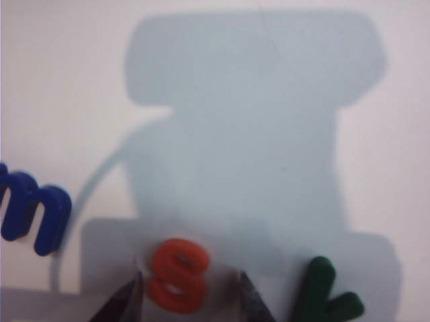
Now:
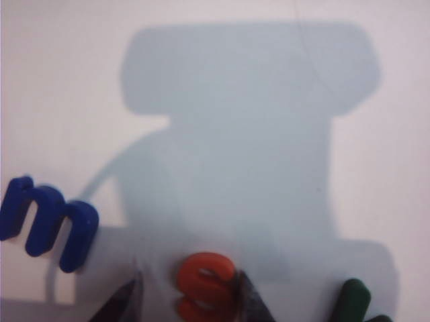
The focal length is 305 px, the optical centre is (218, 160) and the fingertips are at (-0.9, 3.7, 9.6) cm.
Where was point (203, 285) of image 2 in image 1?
[175, 270]
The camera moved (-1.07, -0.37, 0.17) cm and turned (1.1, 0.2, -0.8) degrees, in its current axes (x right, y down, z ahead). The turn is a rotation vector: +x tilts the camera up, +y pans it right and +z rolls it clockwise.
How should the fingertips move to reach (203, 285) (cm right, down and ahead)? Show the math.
Match in image 1: (175, 270)
Lens distortion: small
With the camera's turn undone = (175, 270) rotated by (-1.1, -0.2, 0.8) degrees = (172, 276)
Shift in x = 172 - 203 = -31 px
Pixels from centre = 172 - 218 = -46 px
Depth = (focal length · move right - pixels from centre · move ahead) / shift = (305 · (-1.07) - (-46) · 0.17) / (-31) = (-326.35 - (-7.82)) / (-31) = -318.53 / (-31) = 10.3 cm
Right of the camera = (x - centre x) · depth / focal length = (203 - 218) · 10.3 / 305 = -0.5 cm
Down from the camera = (y - centre y) · depth / focal length = (285 - 160) · 10.3 / 305 = 4.2 cm
Offset = (right, down, depth) - fingertips = (-0.5, 4.2, 10.3) - (-0.9, 3.7, 9.6) = (0.4, 0.5, 0.7) cm
If I closed now, would that point be between the fingertips? yes
